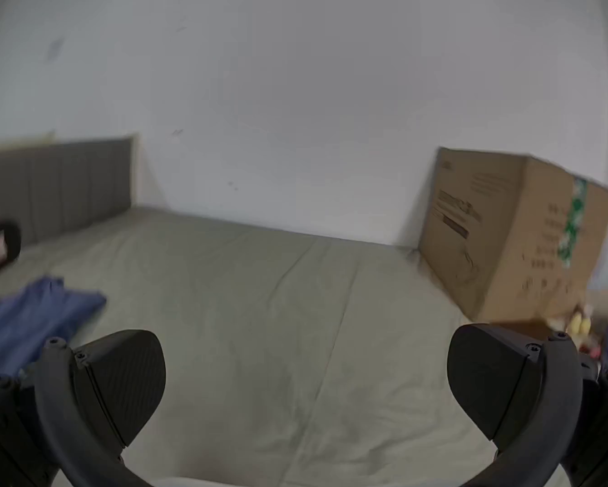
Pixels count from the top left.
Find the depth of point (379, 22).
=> Around 812 mm
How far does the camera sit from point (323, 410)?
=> Around 387 mm
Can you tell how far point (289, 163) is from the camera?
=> Around 1106 mm
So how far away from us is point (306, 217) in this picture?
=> Around 1187 mm
